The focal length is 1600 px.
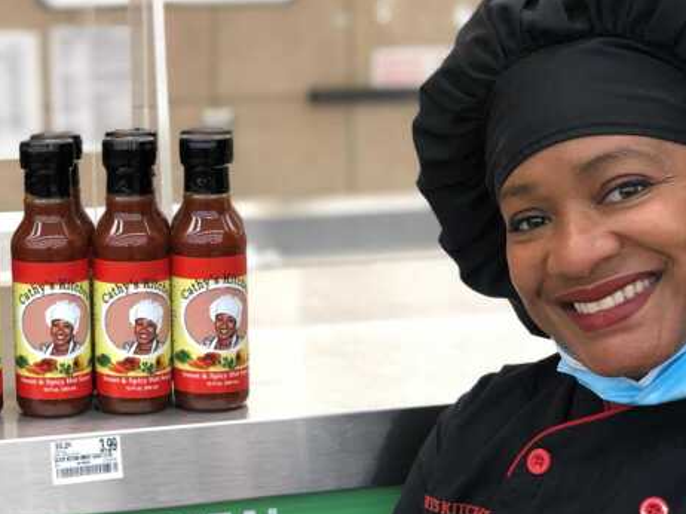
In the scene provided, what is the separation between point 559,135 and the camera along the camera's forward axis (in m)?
1.33

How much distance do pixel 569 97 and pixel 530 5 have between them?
0.10 meters

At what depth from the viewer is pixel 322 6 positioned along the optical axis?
14.1 feet

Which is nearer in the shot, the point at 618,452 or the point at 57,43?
the point at 618,452

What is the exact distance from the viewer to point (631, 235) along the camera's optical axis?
1.32 meters

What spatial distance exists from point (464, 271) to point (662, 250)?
0.31 meters

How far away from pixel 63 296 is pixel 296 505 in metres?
0.33

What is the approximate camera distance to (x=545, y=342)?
6.49 ft

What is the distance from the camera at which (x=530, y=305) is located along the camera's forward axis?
4.72 ft

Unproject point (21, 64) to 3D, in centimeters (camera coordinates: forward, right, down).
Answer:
(433, -87, -52)

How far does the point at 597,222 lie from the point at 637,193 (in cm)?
4

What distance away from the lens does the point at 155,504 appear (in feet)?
5.14

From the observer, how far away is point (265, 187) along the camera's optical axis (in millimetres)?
4349

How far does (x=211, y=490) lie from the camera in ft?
5.17

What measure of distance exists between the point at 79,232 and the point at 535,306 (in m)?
0.45

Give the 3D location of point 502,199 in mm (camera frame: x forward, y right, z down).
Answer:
(1395, 137, -49)

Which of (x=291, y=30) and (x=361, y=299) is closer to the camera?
(x=361, y=299)

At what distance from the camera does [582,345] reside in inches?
55.0

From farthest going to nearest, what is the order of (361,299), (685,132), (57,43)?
(57,43), (361,299), (685,132)

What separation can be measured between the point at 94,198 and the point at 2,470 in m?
0.49

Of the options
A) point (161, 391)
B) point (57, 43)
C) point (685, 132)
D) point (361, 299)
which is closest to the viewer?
point (685, 132)

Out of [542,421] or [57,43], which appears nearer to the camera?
[542,421]

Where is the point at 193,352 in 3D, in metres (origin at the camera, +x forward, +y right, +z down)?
(1.59, -0.15, 0.10)
